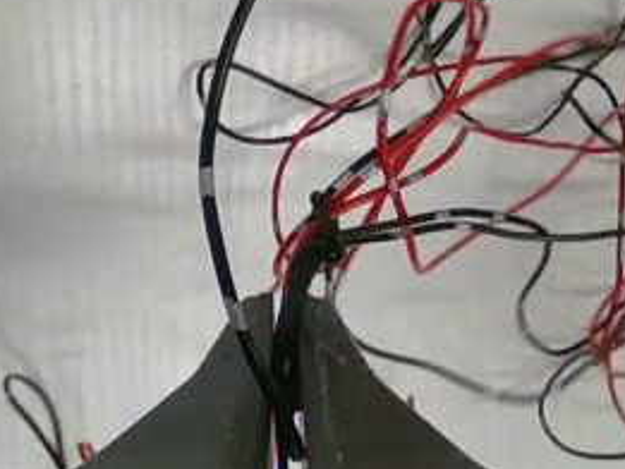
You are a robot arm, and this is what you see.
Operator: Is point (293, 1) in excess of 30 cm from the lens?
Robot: nope
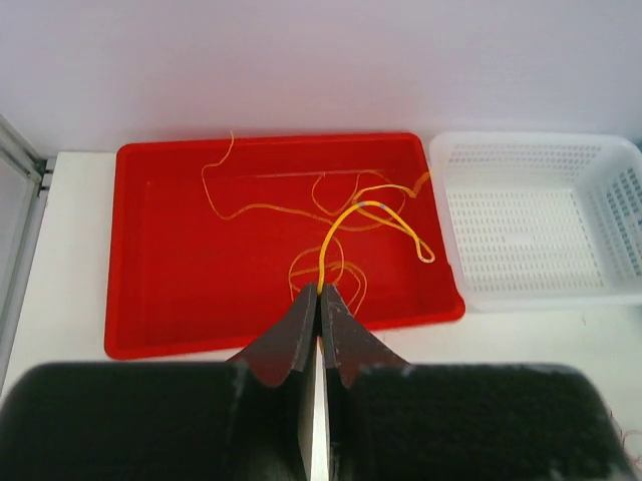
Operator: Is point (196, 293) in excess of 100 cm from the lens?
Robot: nope
